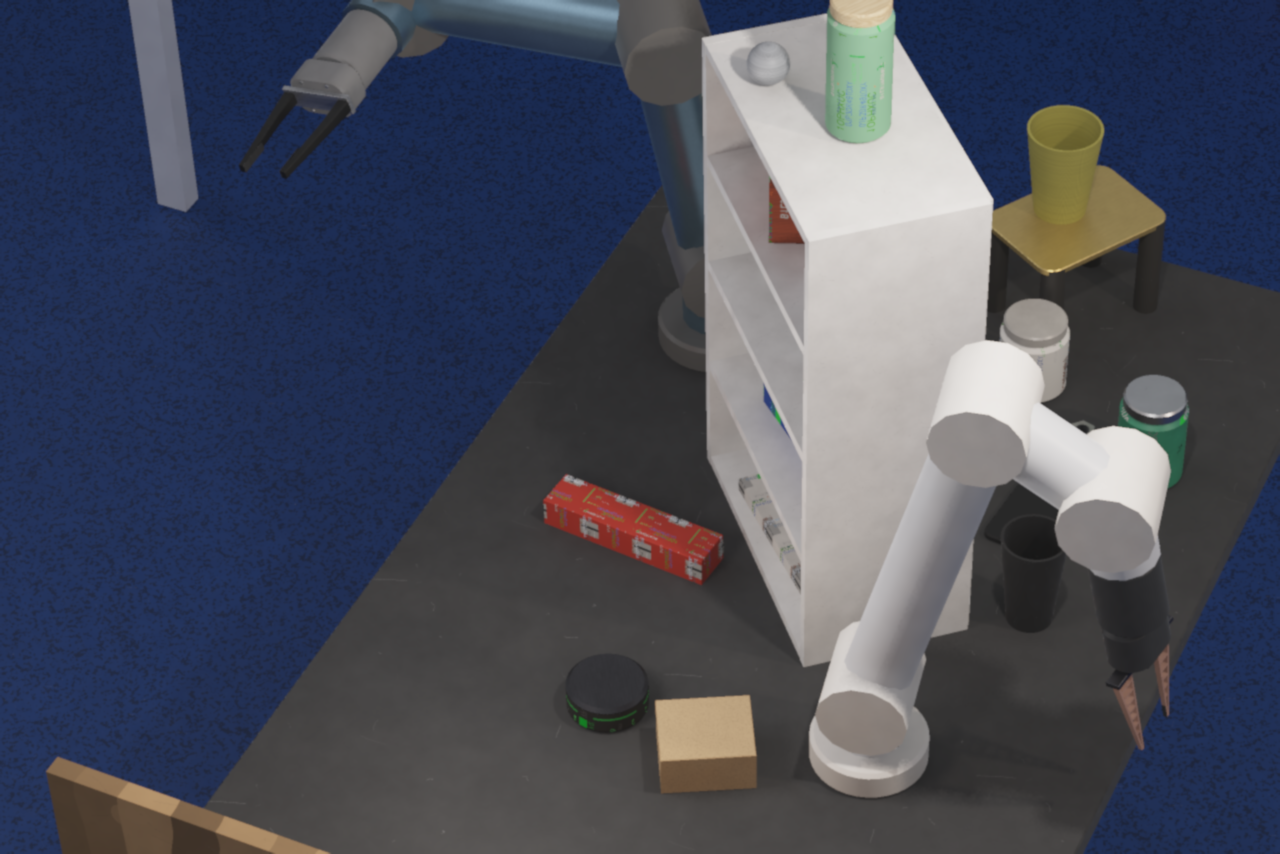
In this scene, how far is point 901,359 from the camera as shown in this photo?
343.0cm

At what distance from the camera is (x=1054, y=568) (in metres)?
3.64

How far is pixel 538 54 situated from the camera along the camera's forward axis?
580.3 centimetres

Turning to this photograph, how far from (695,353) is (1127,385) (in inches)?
19.59

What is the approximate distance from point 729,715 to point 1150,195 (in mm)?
2155

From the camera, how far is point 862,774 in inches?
138.69

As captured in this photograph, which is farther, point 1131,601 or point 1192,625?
point 1192,625

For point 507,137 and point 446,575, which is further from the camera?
point 507,137

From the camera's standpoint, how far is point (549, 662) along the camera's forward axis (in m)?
3.69

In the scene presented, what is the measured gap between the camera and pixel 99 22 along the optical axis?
5.89 m

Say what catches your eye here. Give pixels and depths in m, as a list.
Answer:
- ball (768,63): 3.445 m

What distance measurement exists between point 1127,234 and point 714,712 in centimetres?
80.4

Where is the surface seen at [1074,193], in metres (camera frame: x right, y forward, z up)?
(0.485, 3.962, 0.260)

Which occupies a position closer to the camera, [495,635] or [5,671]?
[495,635]

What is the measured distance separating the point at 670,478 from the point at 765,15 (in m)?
2.11

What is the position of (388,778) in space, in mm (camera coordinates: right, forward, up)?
(-253, 3578, -354)

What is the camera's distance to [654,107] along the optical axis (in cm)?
379.7

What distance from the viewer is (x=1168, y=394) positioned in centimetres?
380.9
